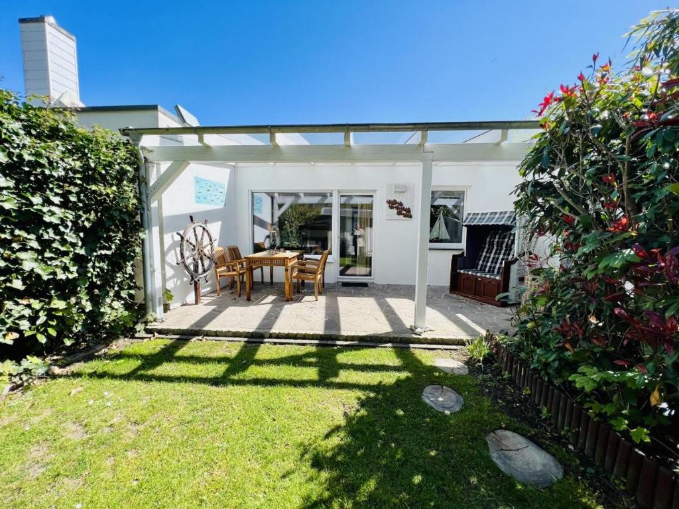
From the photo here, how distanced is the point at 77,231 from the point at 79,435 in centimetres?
229

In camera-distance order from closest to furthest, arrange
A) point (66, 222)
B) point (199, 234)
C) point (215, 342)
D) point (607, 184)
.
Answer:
1. point (607, 184)
2. point (66, 222)
3. point (215, 342)
4. point (199, 234)

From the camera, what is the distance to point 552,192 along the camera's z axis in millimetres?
2572

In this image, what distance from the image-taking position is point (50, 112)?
2.99m

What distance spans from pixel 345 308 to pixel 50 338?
407cm

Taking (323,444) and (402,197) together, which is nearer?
(323,444)

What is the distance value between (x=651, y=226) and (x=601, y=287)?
52 centimetres

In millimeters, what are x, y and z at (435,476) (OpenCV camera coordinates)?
(661, 1535, 1876)

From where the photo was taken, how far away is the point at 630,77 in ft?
6.73

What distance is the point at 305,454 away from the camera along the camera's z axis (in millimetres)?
2039

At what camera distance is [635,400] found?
5.83 ft

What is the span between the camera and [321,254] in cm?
748

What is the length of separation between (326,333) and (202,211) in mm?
4021

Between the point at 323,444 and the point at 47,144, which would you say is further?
the point at 47,144

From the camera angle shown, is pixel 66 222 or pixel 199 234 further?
pixel 199 234

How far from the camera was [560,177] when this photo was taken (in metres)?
2.46

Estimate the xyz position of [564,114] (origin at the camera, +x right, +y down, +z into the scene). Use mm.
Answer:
(1931, -1197, 2332)

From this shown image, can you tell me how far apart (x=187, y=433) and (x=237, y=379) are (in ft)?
2.58

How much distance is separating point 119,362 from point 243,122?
11.5 ft

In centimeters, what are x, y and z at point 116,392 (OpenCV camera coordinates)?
(-228, 140, 278)

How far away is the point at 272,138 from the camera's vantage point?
3.80 m

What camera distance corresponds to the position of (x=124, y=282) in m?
3.97

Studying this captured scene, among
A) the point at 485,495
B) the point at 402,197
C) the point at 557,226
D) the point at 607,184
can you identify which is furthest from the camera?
the point at 402,197
